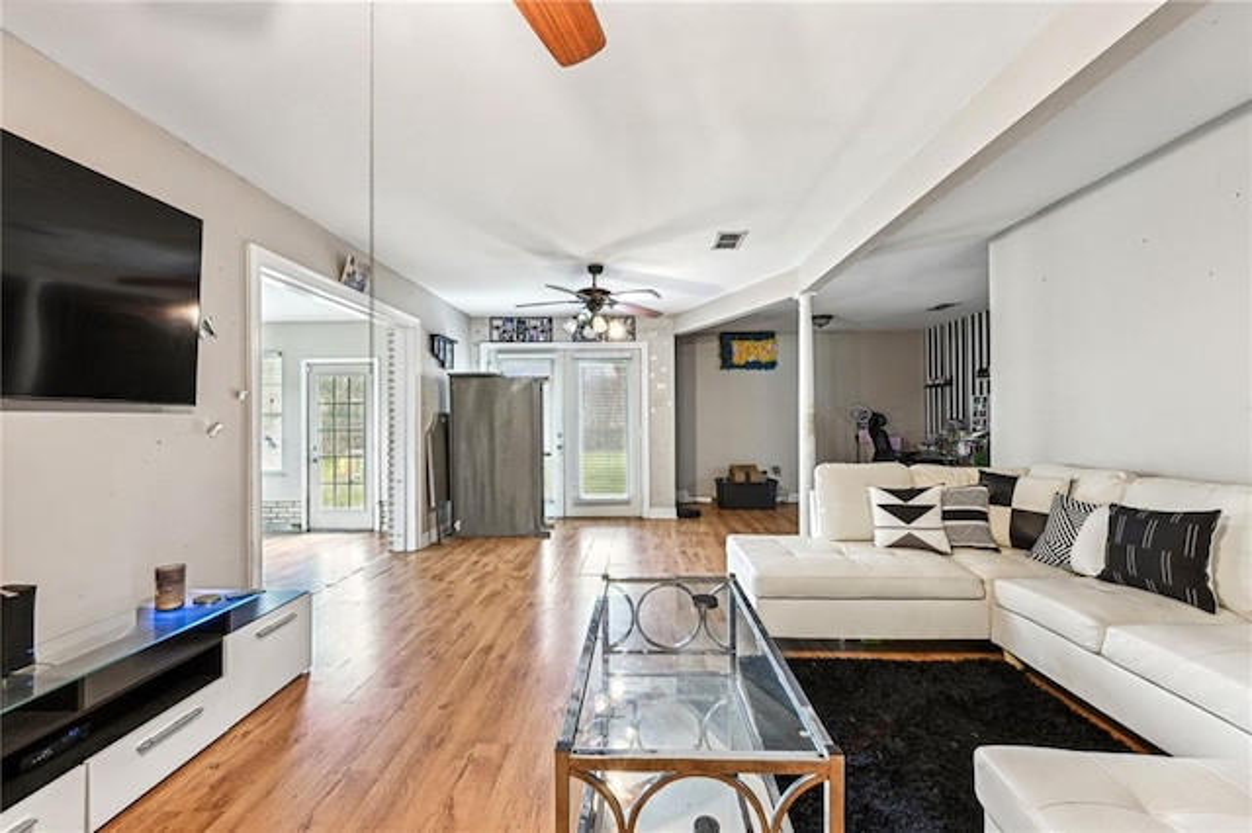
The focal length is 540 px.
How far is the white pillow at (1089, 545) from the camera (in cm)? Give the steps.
Opposite edges: (1097, 505), (1090, 576)
True span ≈ 33.8 cm
Apparent span = √((1097 − 1090)² + (576 − 505)²) = 71 px
Depth = focal length × true span ÷ apparent span = 540 × 33.8 ÷ 71 = 257.1 cm
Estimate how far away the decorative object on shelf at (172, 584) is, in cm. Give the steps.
Opposite edges: (170, 563), (170, 611)
True span ≈ 19.6 cm
Apparent span = 611 − 563 = 48 px
Depth = focal length × true span ÷ apparent span = 540 × 19.6 ÷ 48 = 220.5 cm
